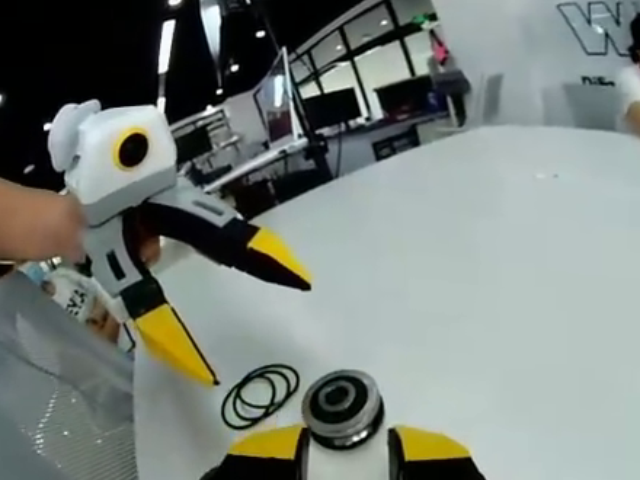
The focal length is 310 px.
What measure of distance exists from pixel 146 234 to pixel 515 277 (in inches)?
11.12

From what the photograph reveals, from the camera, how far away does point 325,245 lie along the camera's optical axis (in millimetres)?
373

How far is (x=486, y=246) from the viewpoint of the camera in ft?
0.818

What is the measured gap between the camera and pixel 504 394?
12.1cm

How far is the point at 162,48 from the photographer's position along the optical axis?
2263mm

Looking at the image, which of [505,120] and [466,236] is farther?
[505,120]

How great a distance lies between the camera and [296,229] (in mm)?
470

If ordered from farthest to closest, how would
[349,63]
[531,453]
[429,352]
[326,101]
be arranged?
[349,63] > [326,101] > [429,352] > [531,453]

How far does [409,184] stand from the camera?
0.496m

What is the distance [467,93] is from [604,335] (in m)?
2.273

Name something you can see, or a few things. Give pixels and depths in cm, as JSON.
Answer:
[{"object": "wheel", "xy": [342, 408], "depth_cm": 13.1}]

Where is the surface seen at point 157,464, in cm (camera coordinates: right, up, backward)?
(-11.6, -14.6, -14.6)

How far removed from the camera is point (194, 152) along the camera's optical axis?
9.209ft

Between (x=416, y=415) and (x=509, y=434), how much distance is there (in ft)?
0.163

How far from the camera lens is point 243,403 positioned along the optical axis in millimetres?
181

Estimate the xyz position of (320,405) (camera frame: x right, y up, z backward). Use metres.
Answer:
(-0.001, -0.081, -0.137)

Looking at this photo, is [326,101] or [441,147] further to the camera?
[326,101]

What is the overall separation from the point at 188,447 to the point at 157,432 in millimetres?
40
